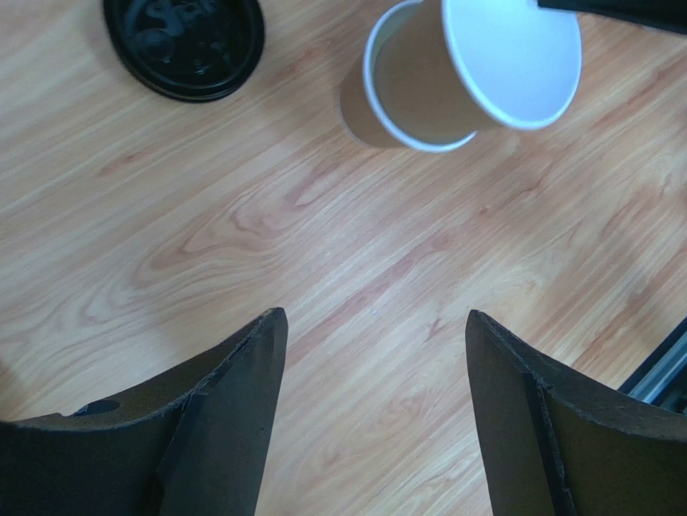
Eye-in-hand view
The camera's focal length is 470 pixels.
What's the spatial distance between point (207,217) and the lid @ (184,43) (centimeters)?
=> about 11.1 centimeters
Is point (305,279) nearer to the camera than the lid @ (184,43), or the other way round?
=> the lid @ (184,43)
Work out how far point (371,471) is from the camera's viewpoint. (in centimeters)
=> about 39.0 centimeters
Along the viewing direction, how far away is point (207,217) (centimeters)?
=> about 33.0 centimeters
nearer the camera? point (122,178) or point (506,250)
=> point (122,178)
